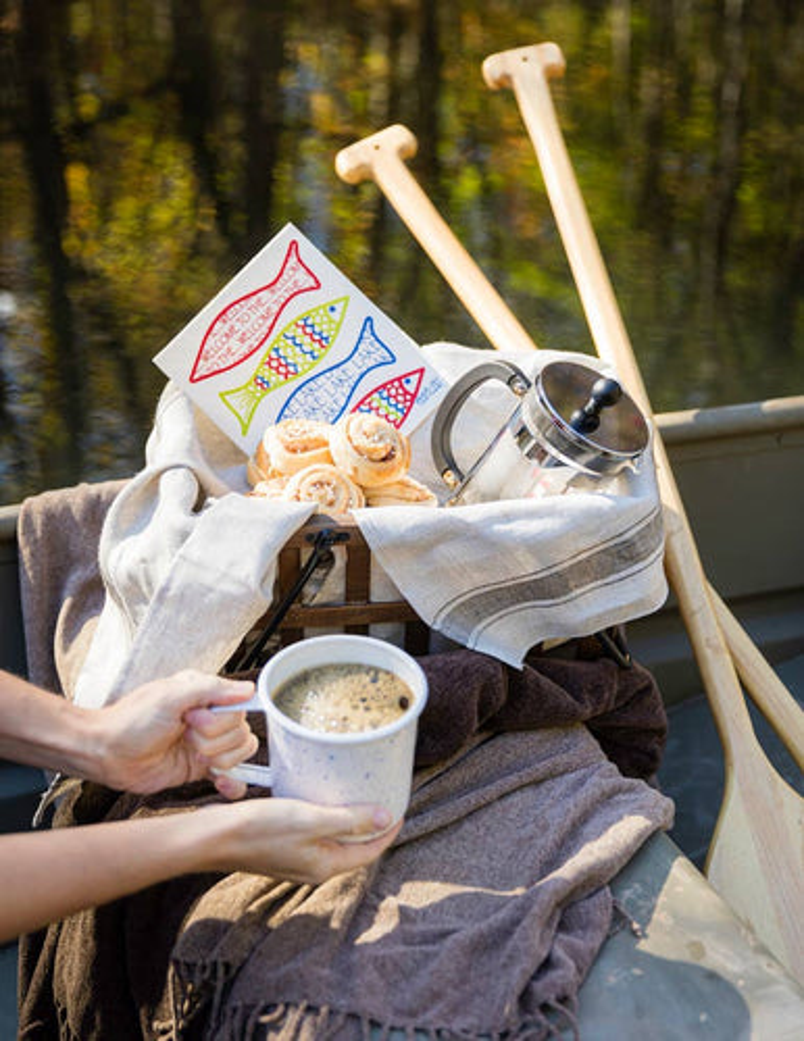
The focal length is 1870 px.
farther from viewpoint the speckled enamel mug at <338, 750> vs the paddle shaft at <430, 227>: paddle shaft
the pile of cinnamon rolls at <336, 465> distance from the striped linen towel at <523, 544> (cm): 16
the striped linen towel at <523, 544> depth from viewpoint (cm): 128
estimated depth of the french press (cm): 132
